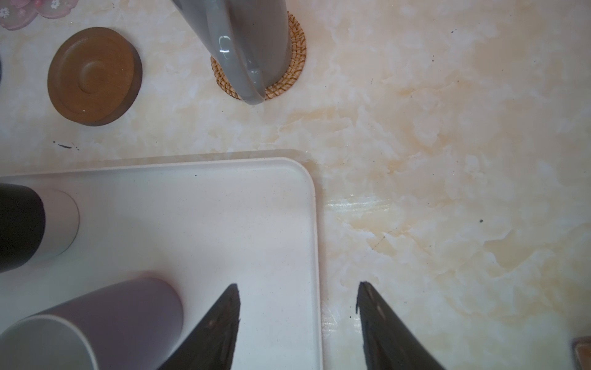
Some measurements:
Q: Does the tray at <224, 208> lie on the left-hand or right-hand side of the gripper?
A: Left
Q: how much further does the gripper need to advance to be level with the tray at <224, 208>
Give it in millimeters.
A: 117 millimeters
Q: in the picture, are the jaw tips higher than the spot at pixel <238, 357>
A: Yes
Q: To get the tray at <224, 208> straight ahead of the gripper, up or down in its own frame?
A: Down
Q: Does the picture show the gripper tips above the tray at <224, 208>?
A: No
